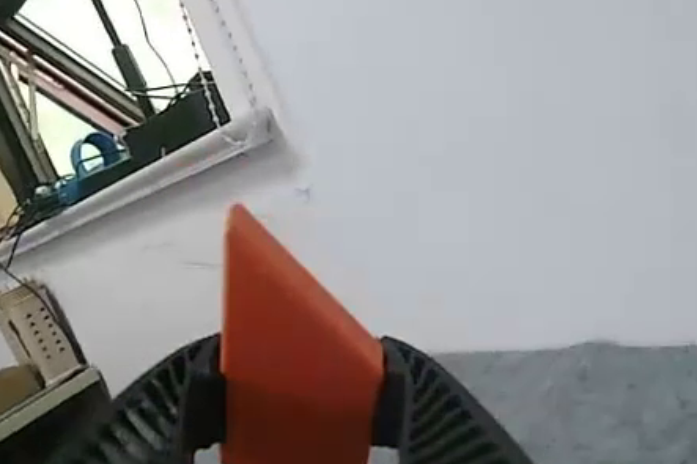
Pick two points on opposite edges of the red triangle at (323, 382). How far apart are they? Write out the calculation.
Real size ≈ 2.6 cm
Opposite edges: (226, 378), (380, 385)
Apparent size = √((380 − 226)² + (385 − 378)²) = 154 px
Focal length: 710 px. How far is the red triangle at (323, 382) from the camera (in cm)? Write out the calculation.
Distance from the camera = focal length × real size ÷ apparent size = 710 × 2.6 ÷ 154 = 12.0 cm
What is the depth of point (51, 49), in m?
1.180
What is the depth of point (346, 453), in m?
0.124
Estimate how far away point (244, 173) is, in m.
0.758
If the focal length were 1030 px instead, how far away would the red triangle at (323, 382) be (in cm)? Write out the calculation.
Distance from the camera = focal length × real size ÷ apparent size = 1030 × 2.6 ÷ 154 = 17.4 cm
